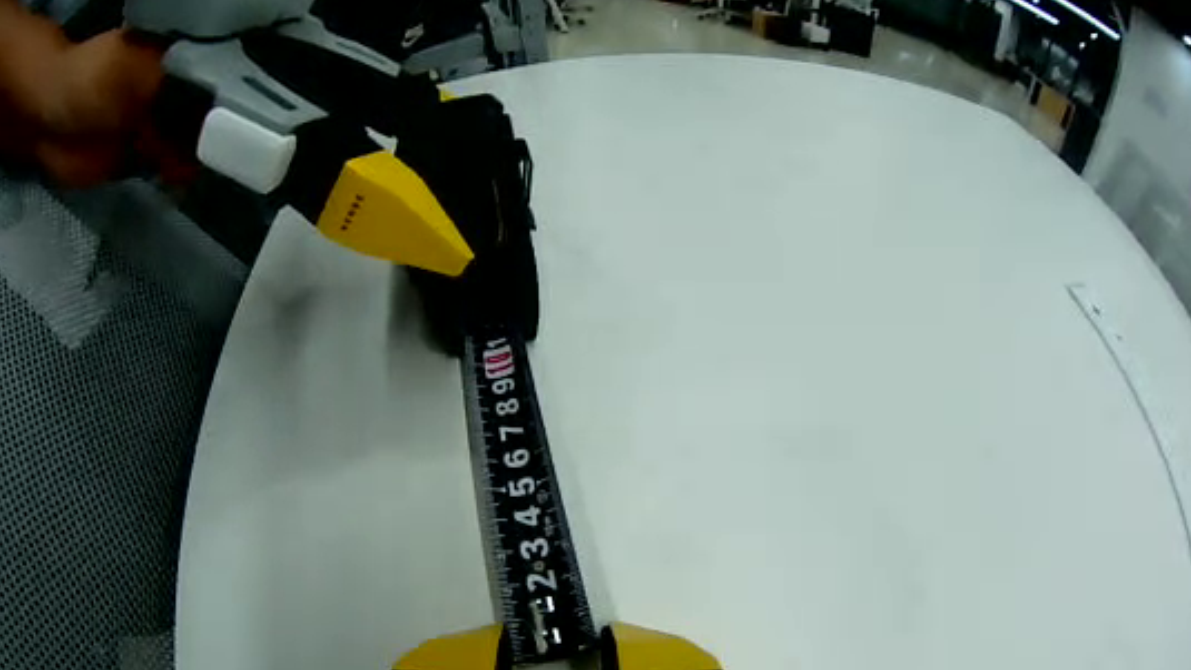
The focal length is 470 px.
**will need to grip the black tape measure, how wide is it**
1.0 inches

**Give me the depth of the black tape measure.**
5.0 inches

